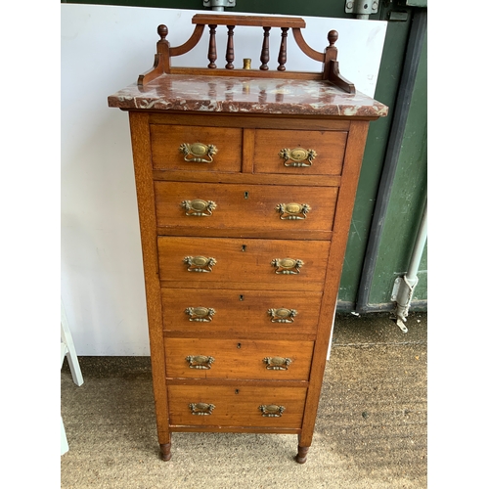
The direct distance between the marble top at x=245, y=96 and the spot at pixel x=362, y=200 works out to 0.90 m.
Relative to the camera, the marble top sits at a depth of 1.55 m.
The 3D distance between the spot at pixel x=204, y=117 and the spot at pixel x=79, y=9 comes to 0.67 m.
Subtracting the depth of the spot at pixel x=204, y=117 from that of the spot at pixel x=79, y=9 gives 0.36 m.
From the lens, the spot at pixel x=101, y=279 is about 2.30 m away.
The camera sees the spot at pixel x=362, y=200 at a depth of 2.31 m.
